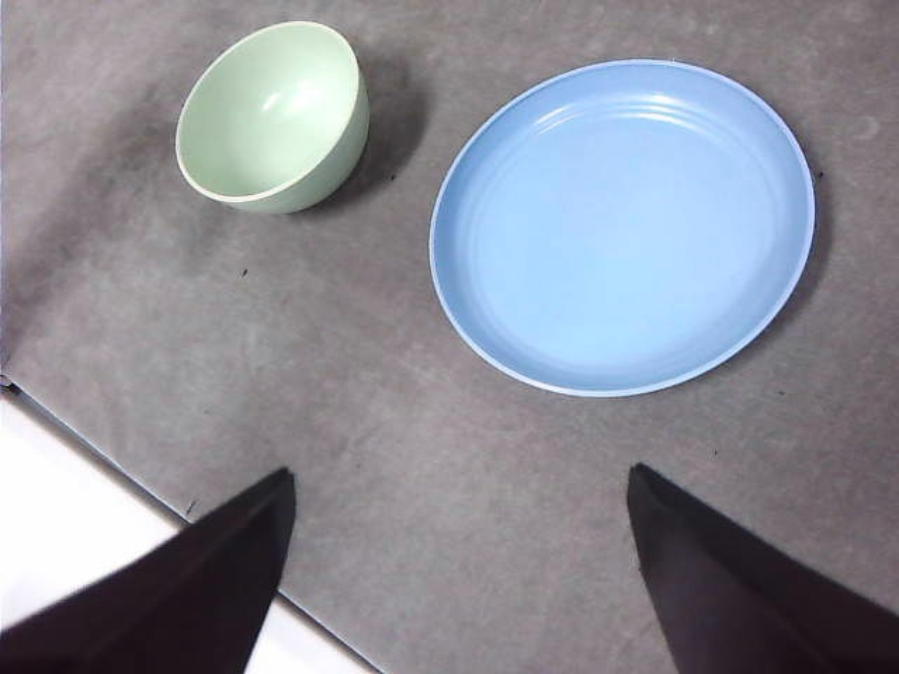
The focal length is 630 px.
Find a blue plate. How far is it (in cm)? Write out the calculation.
Location: (622, 223)
Endpoints: (431, 228), (812, 228)
Apparent size = 812 − 431 = 381 px
Physical size ≈ 19.6 cm
Distance = focal length × physical size ÷ apparent size = 630 × 19.6 ÷ 381 = 32.4 cm
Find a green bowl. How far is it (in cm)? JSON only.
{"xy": [273, 125], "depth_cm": 46.0}
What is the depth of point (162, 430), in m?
0.417
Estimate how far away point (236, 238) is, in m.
0.454
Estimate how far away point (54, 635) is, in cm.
7.0
